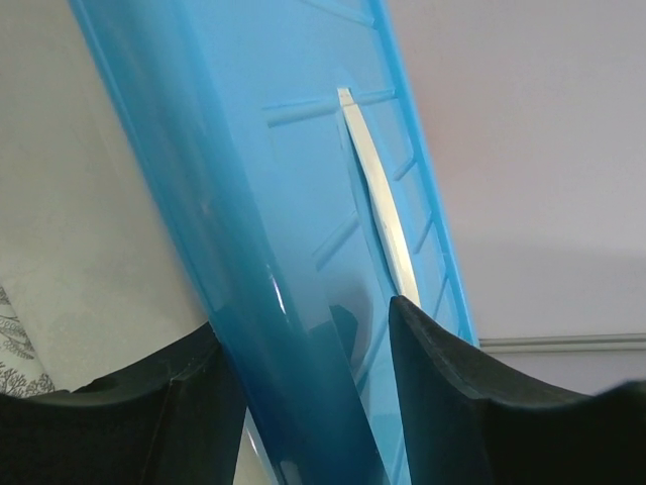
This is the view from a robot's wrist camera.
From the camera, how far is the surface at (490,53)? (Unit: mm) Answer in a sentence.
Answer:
The surface at (490,53) has a depth from the camera of 519 mm.
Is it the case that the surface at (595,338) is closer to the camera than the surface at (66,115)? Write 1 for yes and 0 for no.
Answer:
0
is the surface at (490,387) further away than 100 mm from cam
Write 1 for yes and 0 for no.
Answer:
0
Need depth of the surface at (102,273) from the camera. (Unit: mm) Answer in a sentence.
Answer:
The camera sees the surface at (102,273) at a depth of 294 mm.
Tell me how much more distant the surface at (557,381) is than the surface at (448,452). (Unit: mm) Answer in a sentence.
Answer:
Along the optical axis, the surface at (557,381) lies beyond the surface at (448,452) by 859 mm.
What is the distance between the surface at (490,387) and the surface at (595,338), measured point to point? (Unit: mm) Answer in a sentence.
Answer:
Measured in 3D, the distance from the surface at (490,387) to the surface at (595,338) is 1049 mm.
